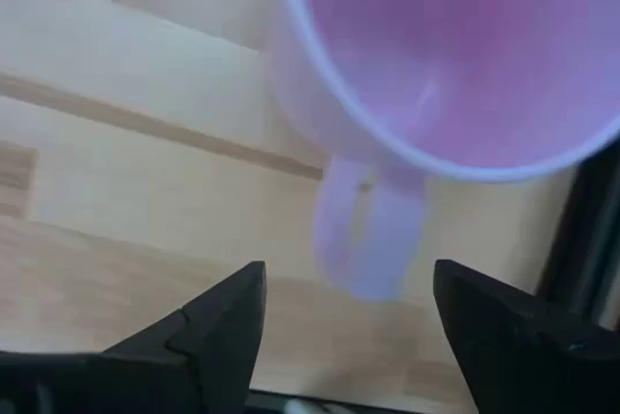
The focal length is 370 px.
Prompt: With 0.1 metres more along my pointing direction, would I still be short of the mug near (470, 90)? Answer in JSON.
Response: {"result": false}

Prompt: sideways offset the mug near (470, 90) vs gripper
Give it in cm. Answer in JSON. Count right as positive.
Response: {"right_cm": 5.1}

